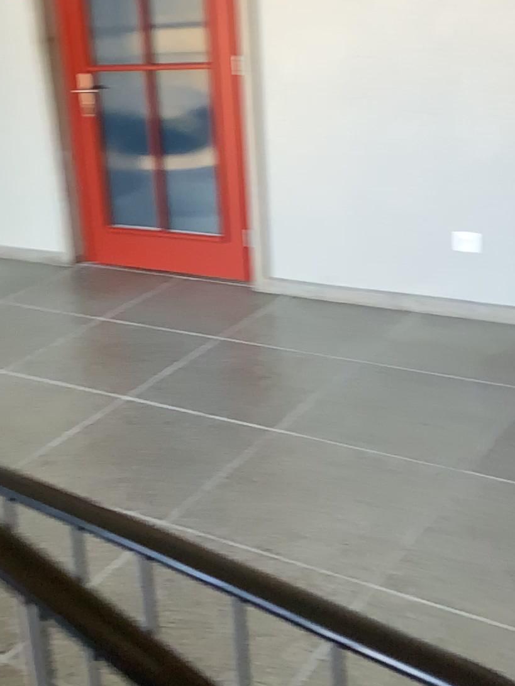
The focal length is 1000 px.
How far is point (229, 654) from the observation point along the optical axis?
244 centimetres

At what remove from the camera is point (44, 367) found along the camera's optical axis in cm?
419

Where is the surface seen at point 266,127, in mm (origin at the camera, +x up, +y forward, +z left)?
(1029, 4736, -44)

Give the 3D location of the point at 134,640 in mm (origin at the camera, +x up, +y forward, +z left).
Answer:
(-243, 823, 100)

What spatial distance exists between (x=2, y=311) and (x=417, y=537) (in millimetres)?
2730

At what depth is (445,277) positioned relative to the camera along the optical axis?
4.54 metres

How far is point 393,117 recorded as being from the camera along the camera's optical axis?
4406mm

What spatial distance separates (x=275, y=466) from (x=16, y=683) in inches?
48.5

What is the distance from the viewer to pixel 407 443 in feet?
11.2

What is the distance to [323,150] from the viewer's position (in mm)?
4633

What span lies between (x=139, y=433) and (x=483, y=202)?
1827 millimetres

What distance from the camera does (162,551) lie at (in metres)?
2.08

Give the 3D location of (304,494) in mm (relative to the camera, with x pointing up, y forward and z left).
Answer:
(-469, 3144, -143)

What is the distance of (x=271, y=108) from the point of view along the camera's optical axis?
4.69m

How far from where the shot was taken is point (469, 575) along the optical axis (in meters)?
2.71
